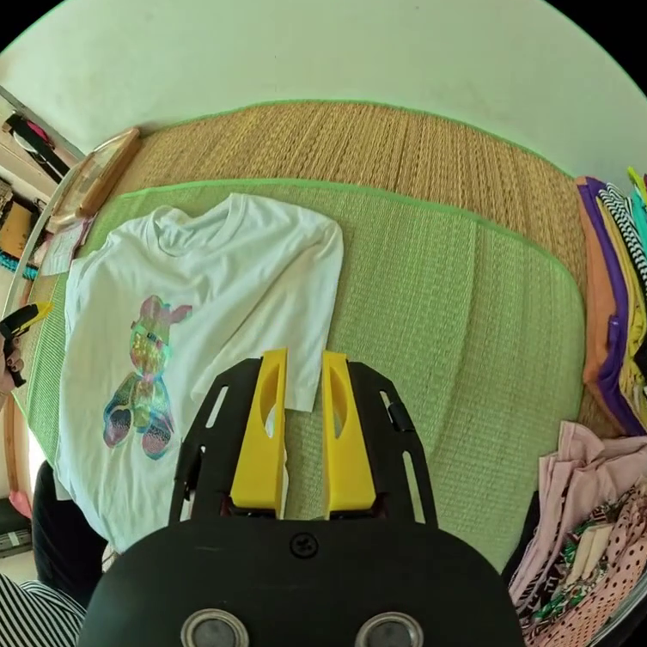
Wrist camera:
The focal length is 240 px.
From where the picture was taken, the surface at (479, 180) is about 29 centimeters away.
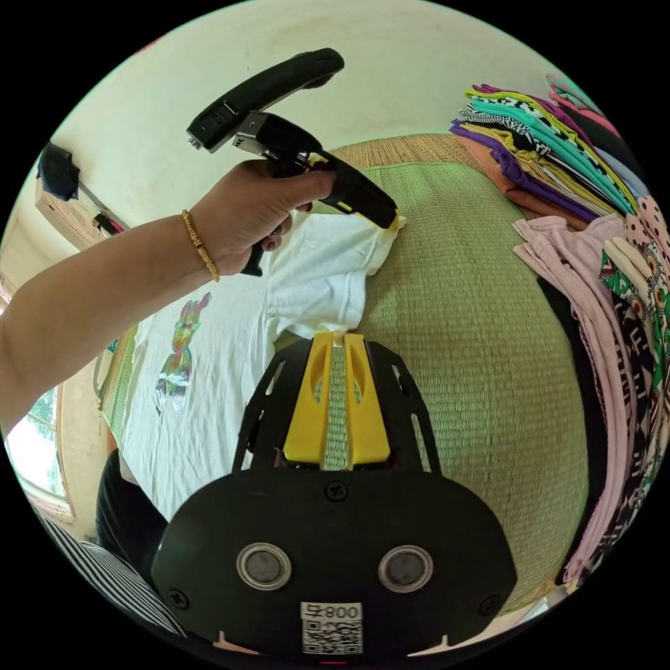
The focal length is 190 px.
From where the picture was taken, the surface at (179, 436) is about 22 centimeters away.
